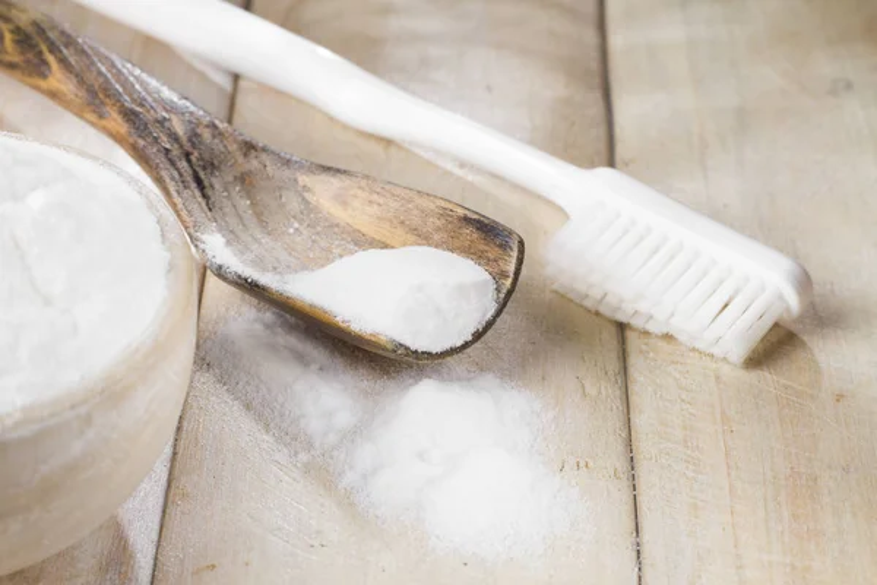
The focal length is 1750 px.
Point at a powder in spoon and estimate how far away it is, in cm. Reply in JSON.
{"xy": [392, 293], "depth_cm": 19.5}
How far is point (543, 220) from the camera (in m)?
0.220
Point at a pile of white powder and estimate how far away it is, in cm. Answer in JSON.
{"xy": [409, 442], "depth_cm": 19.3}
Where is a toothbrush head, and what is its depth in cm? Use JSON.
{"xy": [673, 271], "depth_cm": 20.6}
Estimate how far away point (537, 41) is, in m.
0.243
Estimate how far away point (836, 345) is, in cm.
20.7
